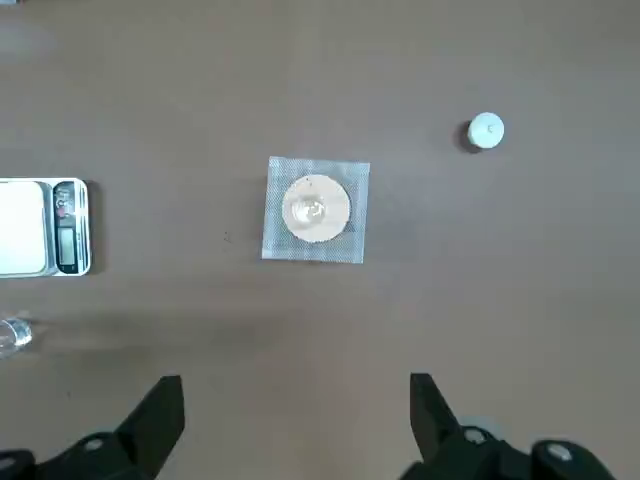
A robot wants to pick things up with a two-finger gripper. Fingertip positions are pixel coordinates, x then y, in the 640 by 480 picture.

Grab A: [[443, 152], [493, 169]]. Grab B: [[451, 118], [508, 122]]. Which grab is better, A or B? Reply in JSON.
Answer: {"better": "B", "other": "misses"}

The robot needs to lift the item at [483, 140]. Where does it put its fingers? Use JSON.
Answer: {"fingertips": [[468, 113], [489, 155]]}

